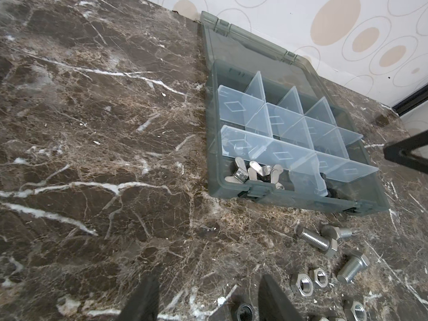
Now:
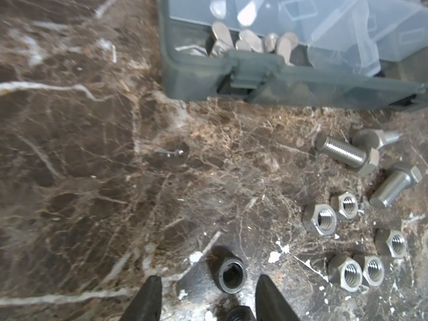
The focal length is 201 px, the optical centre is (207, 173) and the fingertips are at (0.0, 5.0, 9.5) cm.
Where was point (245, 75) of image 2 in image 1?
[255, 191]
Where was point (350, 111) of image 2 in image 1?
[318, 212]
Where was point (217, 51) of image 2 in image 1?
[238, 174]
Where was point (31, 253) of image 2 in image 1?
[130, 281]
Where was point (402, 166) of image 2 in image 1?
[356, 254]
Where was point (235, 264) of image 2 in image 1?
[247, 307]
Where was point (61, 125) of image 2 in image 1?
[153, 207]
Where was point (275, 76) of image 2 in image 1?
[270, 193]
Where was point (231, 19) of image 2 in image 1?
[245, 156]
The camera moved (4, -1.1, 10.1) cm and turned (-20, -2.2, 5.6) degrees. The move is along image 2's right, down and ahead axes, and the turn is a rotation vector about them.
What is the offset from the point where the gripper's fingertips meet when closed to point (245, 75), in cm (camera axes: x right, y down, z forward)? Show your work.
In image 1: (255, 191)
Lens distortion: small, but non-square pixels can throw off triangulation
Depth ≈ 12.4 cm
Right of the camera ≈ 2.3 cm
Down from the camera ≈ -5.6 cm
Offset = (right, down, depth) − fingertips = (2.3, -5.6, 12.4) − (0.0, 5.0, 9.5) = (2.3, -10.6, 2.9) cm
Between the fingers? no
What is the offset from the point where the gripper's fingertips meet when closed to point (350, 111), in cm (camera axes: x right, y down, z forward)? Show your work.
In image 1: (318, 212)
Lens distortion: small
Corrected for the turn = (318, 212) rotated by (20, 2.2, -5.6) degrees = (329, 130)
Shift in x = 329 − 350 = -21 px
Pixels from centre = 329 − 207 = 122 px
Depth = (focal length × move right − pixels from centre × move ahead) ÷ shift = (201 × 4 − 122 × 10.1) ÷ (-21) = (804 − 1232.2) ÷ (-21) = -428.2 ÷ (-21) = 20.4 cm
Right of the camera ≈ 14.5 cm
Down from the camera ≈ -5.8 cm
Offset = (right, down, depth) − fingertips = (14.5, -5.8, 20.4) − (0.0, 5.0, 9.5) = (14.5, -10.8, 10.9) cm
Between the fingers? no
